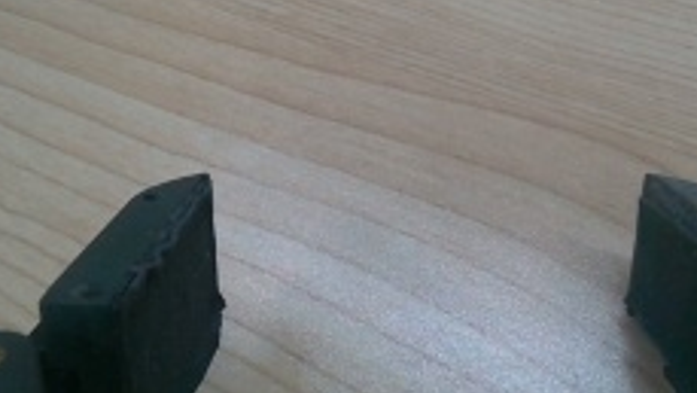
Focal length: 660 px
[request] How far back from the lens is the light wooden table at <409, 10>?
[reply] 15.3 centimeters
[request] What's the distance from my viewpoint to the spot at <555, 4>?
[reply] 14.6 centimeters
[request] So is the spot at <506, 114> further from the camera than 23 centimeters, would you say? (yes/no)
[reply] No
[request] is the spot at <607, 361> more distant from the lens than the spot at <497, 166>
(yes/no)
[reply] No
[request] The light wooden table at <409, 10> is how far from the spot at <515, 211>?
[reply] 5.9 centimeters
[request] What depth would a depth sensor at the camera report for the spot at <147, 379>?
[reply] 6.9 centimeters
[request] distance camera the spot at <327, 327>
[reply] 11.6 centimeters
